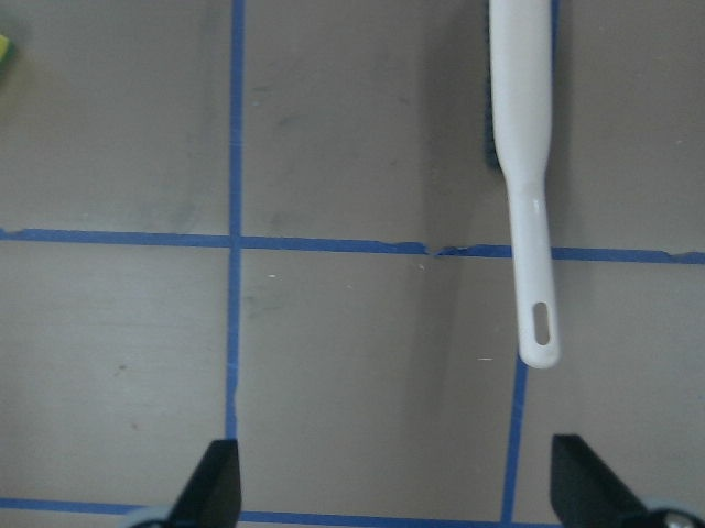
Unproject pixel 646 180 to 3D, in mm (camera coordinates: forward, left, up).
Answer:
(396, -223, 62)

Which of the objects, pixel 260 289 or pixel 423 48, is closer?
pixel 423 48

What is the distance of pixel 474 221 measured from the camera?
40.3 centimetres

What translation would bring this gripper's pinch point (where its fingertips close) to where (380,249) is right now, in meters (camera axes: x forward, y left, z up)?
(0.248, -0.006, 0.069)

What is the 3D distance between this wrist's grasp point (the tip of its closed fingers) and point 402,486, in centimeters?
30.6

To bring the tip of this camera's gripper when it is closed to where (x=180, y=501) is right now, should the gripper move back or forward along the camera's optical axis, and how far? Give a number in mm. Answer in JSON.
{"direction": "back", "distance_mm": 47}

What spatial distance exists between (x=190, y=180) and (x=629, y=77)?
0.35m

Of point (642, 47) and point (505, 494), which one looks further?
point (505, 494)

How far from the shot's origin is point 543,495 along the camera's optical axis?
1.416ft

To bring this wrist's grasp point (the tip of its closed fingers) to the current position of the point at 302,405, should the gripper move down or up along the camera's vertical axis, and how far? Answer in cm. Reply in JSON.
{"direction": "down", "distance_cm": 6.2}

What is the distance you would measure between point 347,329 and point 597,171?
0.23 meters

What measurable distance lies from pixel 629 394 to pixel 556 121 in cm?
23.0

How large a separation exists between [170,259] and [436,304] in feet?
0.72

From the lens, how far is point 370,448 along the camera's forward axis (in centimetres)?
43.0

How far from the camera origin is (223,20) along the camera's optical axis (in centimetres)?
38.8

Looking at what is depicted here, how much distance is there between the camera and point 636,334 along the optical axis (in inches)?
16.21

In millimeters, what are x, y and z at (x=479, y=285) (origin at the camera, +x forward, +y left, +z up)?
(410, -97, -20)

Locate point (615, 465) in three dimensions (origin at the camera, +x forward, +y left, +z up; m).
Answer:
(0.426, -0.215, -0.173)

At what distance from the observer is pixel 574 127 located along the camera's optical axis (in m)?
0.39

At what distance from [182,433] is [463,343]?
0.25 meters

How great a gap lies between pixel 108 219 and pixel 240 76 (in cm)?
15.7

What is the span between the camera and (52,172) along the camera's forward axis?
1.334ft

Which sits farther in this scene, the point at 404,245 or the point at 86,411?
the point at 86,411

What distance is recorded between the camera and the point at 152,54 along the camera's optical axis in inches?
15.45

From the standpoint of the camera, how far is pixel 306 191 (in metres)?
0.40
